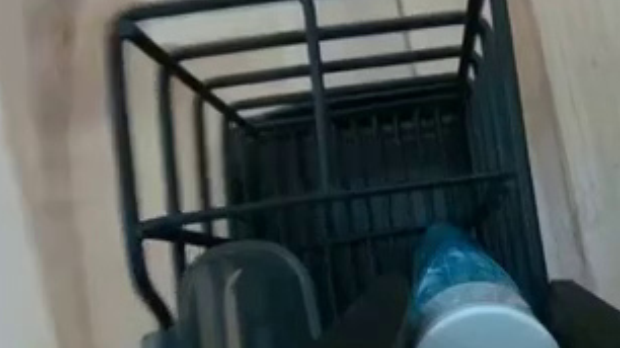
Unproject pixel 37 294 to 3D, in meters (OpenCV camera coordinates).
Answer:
(-0.092, 0.042, 0.240)

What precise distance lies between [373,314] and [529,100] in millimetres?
157

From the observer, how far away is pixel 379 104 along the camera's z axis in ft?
0.74

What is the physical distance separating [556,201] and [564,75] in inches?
1.76

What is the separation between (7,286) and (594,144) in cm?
20.8

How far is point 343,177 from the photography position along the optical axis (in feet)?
0.75

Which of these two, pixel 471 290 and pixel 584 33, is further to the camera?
pixel 584 33

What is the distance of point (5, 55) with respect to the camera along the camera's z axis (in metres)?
0.26

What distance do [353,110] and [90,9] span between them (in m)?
0.11

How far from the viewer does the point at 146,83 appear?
0.832ft

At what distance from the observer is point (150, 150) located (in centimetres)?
24.6

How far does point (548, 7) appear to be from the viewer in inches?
8.89

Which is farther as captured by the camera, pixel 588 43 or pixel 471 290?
pixel 588 43

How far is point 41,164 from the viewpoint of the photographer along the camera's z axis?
0.25 metres

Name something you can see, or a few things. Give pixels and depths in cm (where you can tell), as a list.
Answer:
- teal tube (460, 308): 8.1 cm
- caddy (331, 126)

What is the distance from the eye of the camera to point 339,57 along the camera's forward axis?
24.5 cm

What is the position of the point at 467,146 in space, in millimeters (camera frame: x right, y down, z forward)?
(53, -9, 218)
